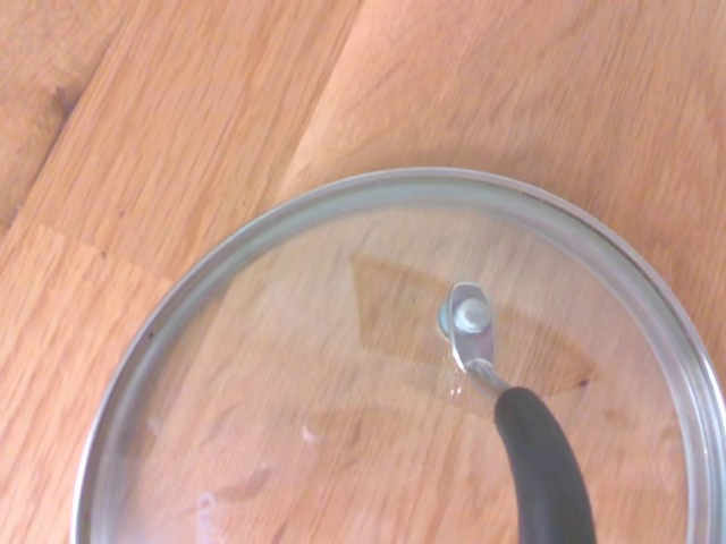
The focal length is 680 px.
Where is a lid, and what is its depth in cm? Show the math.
Position in the image: (293, 401)
Opposite edges: (126, 356), (705, 355)
Size in pixels = sqrt((705 - 126)^2 + (356 - 355)^2) = 579 px
Actual size ≈ 14.7 cm
Depth = focal length * actual size / size in pixels = 680 * 14.7 / 579 = 17.3 cm
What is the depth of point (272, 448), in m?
0.16
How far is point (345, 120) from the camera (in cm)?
17.3
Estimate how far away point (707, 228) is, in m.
0.20
